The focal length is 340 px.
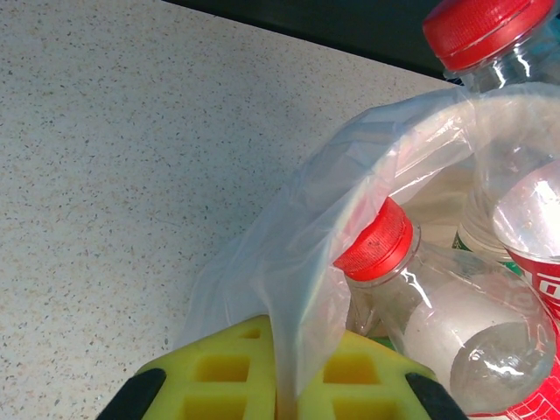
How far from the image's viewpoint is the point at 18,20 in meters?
0.350

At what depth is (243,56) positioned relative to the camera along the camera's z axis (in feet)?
1.477

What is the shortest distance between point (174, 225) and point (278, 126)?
0.186 metres

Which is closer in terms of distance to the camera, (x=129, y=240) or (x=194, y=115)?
(x=129, y=240)

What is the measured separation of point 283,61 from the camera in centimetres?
47.5

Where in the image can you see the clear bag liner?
[293, 262]

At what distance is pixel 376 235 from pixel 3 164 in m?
0.357

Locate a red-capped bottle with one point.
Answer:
(411, 289)

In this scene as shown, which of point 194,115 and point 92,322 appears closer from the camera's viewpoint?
point 92,322

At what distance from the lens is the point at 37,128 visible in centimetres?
33.0

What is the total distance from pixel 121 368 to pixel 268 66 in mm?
394

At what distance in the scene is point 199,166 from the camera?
1.266ft

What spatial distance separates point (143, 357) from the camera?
317mm

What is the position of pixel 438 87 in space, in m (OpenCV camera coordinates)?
(0.282, -0.216, 0.600)

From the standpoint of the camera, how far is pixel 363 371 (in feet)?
0.227

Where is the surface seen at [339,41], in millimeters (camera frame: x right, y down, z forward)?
(90, -256, 516)

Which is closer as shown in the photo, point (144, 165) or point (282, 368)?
point (282, 368)

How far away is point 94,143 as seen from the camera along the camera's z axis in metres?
0.348

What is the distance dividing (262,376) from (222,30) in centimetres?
47.5
